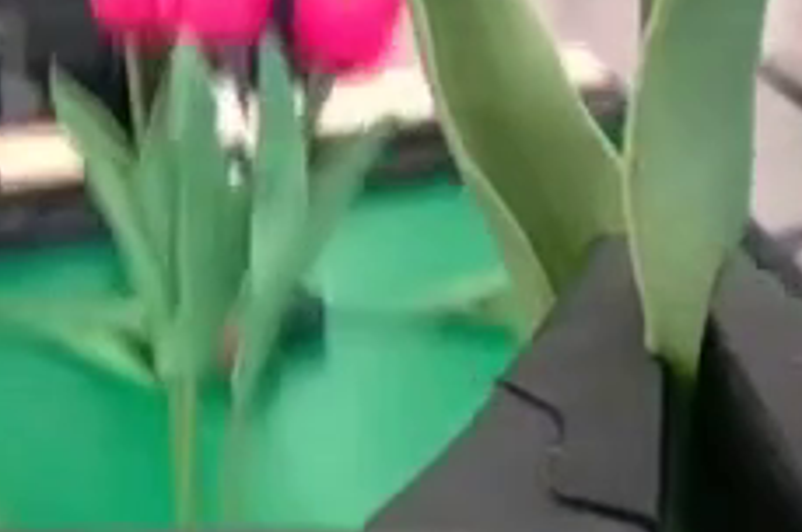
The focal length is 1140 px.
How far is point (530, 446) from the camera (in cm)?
6.6
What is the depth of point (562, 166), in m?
0.114
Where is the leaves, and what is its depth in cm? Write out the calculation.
Location: (551, 117)
Endpoints: (425, 70), (545, 22)
Apparent size = √((545 - 425)² + (70 - 22)²) = 129 px
Actual size ≈ 1.3 cm
Depth = focal length × actual size / apparent size = 1140 × 1.3 / 129 = 11.5 cm
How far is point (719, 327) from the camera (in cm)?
8.4
